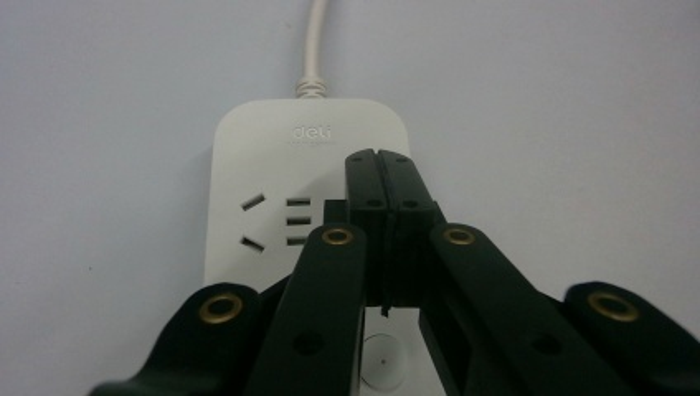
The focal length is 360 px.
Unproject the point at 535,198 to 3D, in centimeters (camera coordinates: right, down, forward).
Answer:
(8.2, 0.0, 15.9)

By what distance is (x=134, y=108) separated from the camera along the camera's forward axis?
0.525 feet

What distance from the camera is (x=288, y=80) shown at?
0.171 meters

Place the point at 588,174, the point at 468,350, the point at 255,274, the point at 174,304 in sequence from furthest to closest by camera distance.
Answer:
the point at 588,174
the point at 174,304
the point at 255,274
the point at 468,350

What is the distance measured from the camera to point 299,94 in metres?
0.148

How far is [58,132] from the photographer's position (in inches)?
6.04

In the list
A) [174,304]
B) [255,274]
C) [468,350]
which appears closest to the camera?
[468,350]

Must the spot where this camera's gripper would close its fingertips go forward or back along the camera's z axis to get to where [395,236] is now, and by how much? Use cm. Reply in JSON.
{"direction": "back", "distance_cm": 3.0}

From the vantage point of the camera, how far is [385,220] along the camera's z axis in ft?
0.267

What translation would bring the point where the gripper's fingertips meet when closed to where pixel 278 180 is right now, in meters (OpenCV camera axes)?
(-0.034, -0.008, 0.009)

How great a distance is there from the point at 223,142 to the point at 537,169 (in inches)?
5.36

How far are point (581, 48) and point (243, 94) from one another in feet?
0.591

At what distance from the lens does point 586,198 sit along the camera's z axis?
0.527ft

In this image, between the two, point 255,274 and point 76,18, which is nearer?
point 255,274

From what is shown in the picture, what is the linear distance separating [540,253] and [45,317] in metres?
0.192

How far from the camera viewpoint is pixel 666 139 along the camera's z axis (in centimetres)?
17.5

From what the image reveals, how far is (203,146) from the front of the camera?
15.6 centimetres

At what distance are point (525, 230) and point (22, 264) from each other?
19.9 cm

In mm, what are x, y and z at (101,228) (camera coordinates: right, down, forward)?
(-98, 12, 140)

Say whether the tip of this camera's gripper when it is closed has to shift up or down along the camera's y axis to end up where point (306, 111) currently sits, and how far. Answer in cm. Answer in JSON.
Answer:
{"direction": "up", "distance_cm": 3.4}

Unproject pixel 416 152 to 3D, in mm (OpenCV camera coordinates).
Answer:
(30, -21, 163)

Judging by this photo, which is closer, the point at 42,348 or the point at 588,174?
the point at 42,348

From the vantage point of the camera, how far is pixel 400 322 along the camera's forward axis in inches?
3.69

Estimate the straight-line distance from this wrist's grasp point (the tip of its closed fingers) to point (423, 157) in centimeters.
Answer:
5.9

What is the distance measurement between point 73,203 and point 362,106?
0.399 ft

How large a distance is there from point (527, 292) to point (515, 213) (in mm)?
104

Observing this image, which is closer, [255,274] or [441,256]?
[441,256]
